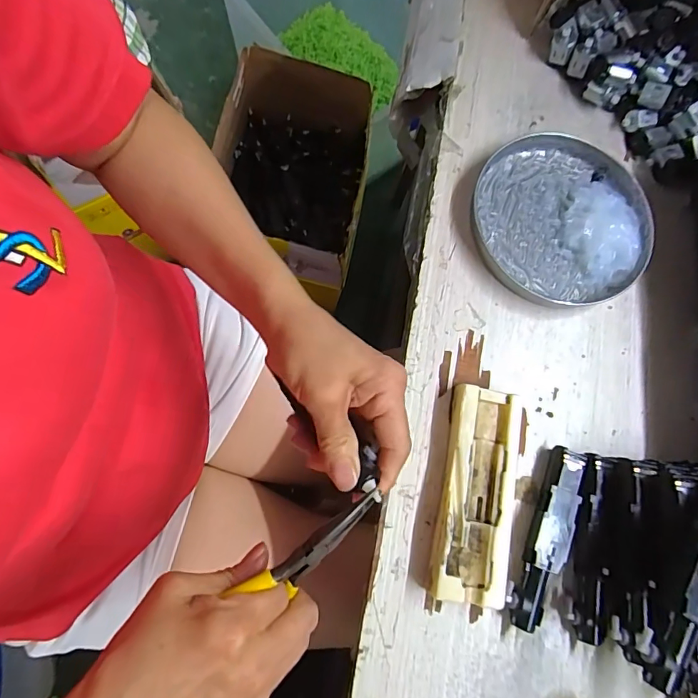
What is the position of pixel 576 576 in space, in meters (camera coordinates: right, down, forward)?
(0.155, 0.155, 0.308)

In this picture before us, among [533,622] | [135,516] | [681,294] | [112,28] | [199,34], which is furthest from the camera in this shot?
[199,34]

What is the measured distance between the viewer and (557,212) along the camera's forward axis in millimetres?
374

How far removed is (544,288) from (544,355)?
0.179 ft

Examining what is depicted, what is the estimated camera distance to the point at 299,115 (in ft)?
2.629

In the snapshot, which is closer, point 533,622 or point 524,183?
point 533,622

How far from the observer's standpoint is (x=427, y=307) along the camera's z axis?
1.133 ft

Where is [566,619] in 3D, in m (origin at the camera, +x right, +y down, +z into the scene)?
(0.147, 0.184, 0.306)

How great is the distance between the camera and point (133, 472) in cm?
32.9

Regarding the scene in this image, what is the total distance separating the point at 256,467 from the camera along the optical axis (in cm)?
46.0

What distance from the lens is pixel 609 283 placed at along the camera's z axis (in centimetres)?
36.0

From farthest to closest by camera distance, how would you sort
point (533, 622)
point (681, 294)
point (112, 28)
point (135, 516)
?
point (681, 294), point (135, 516), point (533, 622), point (112, 28)

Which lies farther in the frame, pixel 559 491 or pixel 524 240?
pixel 524 240

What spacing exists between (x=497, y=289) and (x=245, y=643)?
0.287 metres

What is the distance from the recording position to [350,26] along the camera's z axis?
113.4 cm

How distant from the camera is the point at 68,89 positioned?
20.8 cm

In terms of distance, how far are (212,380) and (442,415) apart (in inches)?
8.31

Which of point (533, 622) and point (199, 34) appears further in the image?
point (199, 34)

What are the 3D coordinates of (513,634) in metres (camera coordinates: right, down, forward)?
(0.110, 0.190, 0.301)

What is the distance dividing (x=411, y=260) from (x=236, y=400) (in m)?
0.207

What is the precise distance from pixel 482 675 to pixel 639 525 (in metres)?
0.140

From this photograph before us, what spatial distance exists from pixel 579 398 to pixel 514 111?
250 mm

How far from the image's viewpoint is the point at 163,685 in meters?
0.188
